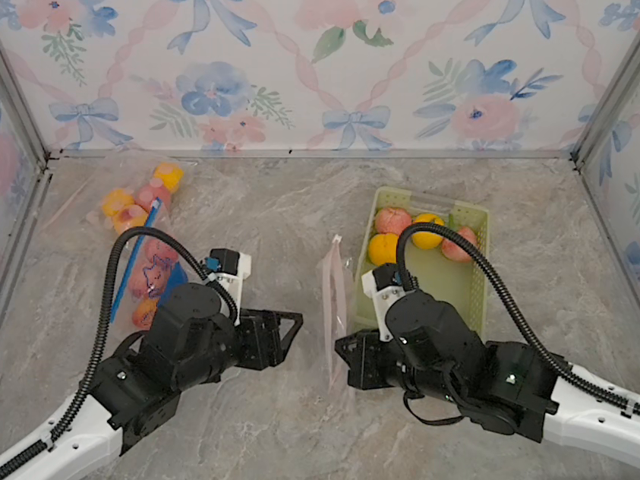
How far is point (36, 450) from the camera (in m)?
0.493
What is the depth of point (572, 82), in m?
1.119
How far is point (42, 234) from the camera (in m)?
1.097
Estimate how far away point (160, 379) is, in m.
0.595
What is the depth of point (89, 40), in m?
1.048
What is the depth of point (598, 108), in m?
1.156
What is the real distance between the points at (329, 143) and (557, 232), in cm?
49.2
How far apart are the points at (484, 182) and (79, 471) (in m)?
0.951
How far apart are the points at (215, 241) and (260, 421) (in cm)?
35.2
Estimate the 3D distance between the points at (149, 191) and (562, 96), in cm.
84.5
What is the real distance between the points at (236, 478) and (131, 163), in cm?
63.7
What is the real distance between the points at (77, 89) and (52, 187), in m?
0.215
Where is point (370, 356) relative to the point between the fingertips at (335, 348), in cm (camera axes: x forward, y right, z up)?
-9.9, 3.1, 1.4
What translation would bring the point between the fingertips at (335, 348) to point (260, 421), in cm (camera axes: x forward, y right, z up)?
11.4, -10.3, -13.9
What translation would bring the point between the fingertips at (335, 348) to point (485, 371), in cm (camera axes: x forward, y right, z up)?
-19.2, 13.1, 2.2
